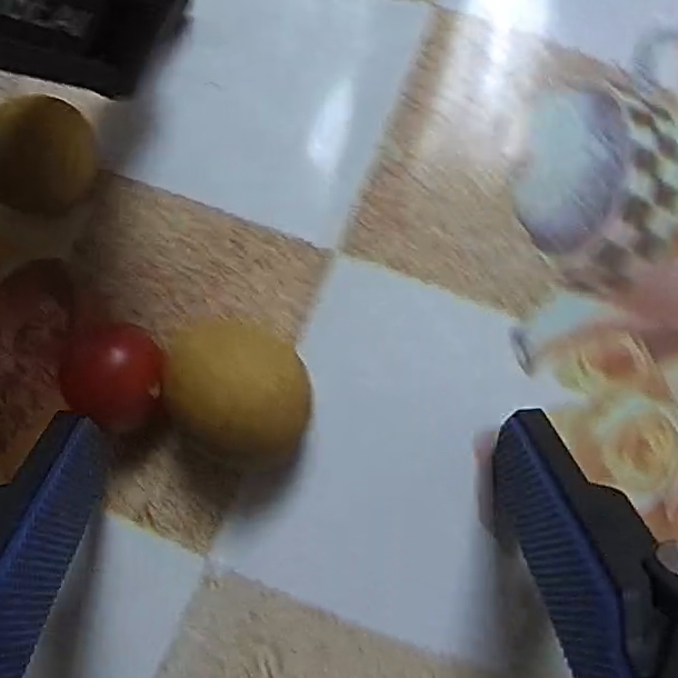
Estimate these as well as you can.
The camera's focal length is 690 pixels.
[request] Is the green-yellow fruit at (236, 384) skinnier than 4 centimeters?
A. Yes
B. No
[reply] A
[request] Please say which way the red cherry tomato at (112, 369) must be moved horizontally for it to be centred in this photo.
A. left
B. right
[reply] B
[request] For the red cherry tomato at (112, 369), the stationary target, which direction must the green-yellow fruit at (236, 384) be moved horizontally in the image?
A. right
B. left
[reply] B
